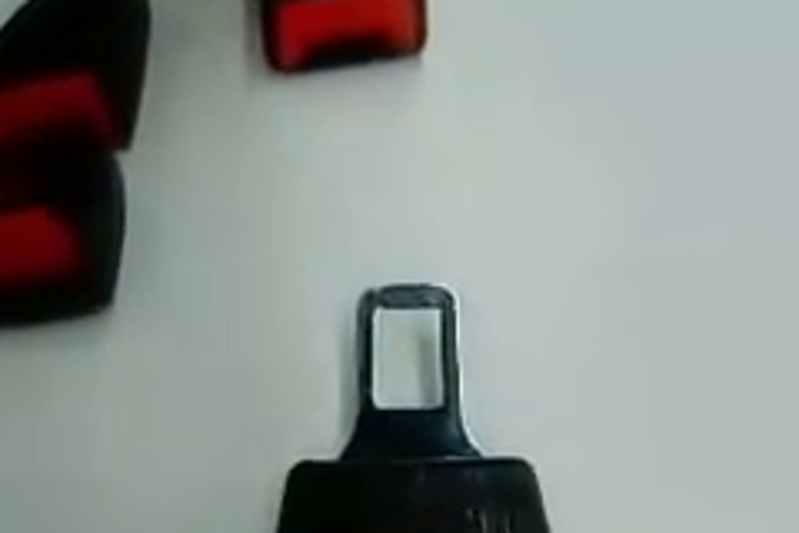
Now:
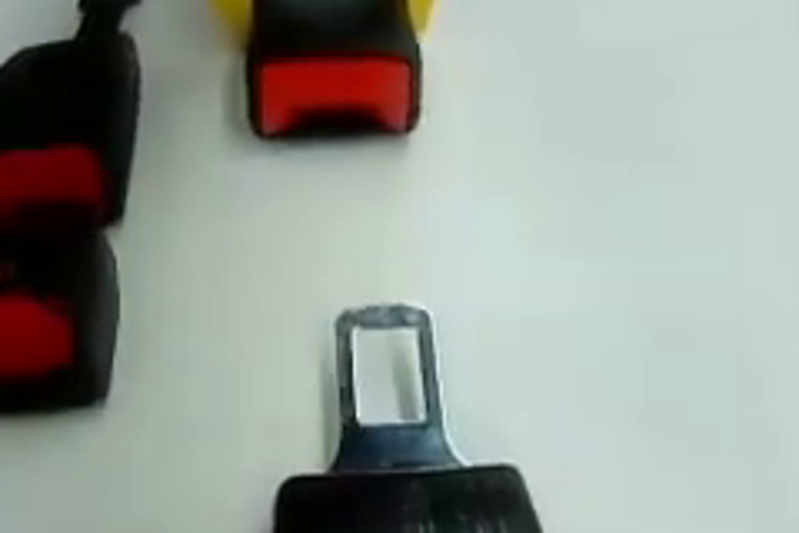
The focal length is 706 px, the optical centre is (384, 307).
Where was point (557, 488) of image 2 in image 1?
[555, 393]
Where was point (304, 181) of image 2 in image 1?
[316, 108]
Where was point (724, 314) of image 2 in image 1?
[730, 228]
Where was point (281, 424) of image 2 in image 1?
[284, 333]
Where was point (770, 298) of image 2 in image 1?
[780, 213]
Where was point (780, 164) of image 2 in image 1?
[794, 85]
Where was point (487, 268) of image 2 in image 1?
[491, 182]
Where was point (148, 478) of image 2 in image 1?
[156, 386]
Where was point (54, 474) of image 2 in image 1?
[68, 387]
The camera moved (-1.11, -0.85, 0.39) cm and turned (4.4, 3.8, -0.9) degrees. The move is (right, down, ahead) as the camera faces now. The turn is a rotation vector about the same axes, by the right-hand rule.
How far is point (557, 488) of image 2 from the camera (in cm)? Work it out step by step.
In image 1: (555, 393)
Lens distortion: too large to triangulate
Estimated depth ≈ 15.2 cm
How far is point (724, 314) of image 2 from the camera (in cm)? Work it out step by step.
In image 1: (730, 228)
Lens distortion: too large to triangulate
Estimated depth ≈ 18.6 cm
